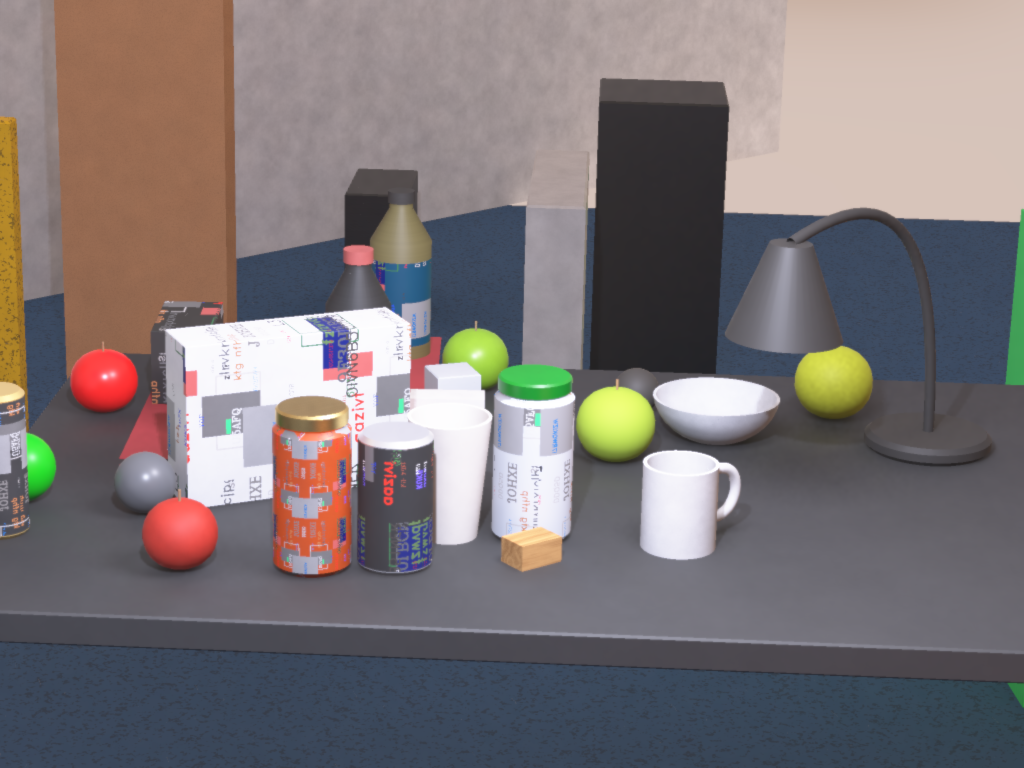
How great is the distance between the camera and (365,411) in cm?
225.1

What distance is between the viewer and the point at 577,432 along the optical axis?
7.735 feet

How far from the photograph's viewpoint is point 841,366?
247.0 centimetres

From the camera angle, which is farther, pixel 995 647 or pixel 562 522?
pixel 562 522

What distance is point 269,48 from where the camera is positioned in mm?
6291

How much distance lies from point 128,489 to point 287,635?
28.3cm

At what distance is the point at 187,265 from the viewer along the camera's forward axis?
190.54 inches

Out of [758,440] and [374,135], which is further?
[374,135]

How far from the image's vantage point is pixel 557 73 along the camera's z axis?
7.074 metres

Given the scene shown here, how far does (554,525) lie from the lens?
83.83 inches

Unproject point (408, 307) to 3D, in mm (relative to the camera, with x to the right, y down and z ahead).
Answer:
(-116, -86, 2655)

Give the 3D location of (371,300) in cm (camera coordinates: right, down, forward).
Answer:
(-14.1, -8.4, 237.5)

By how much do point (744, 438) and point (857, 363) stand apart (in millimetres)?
164

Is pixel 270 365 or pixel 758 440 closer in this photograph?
pixel 270 365

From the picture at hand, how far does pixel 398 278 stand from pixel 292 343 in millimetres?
458

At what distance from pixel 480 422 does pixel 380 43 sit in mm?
4528

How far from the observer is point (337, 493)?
6.671ft

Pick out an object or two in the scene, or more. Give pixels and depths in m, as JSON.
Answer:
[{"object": "bowl", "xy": [715, 408], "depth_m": 2.486}, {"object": "block", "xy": [531, 549], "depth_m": 2.078}]
